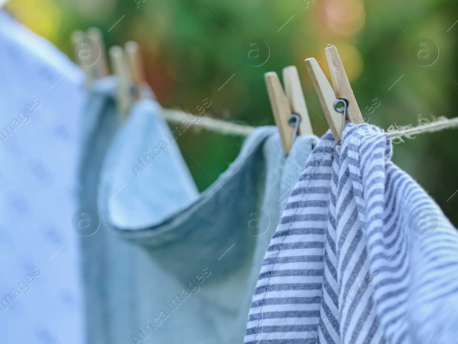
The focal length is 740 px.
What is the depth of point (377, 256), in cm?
45.0
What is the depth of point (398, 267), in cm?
44.6
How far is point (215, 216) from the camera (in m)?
0.681
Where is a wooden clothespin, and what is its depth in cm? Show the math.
Location: (335, 95)
Opposite edges: (325, 48), (342, 138)
Apparent span = sqrt((342 - 325)^2 + (138 - 48)^2) = 92 px
Physical span ≈ 6.3 cm
Depth = focal length * physical span / apparent span = 740 * 6.3 / 92 = 50.7 cm
